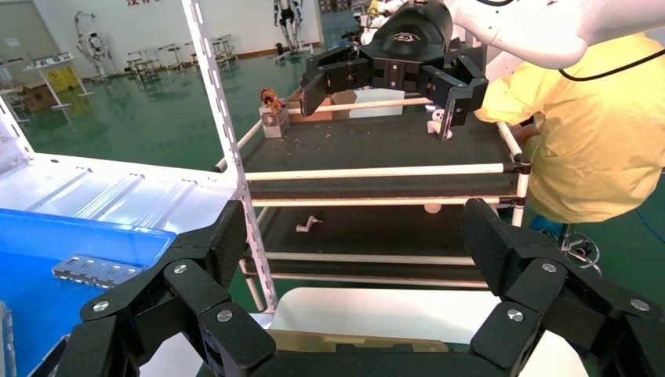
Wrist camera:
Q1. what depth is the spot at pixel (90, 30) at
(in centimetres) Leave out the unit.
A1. 556.2

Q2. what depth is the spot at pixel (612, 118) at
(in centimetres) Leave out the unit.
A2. 112.2

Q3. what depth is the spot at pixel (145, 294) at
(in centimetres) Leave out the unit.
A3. 10.1

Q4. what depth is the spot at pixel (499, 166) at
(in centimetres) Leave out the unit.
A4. 103.8

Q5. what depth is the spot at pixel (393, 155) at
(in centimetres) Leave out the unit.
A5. 133.0

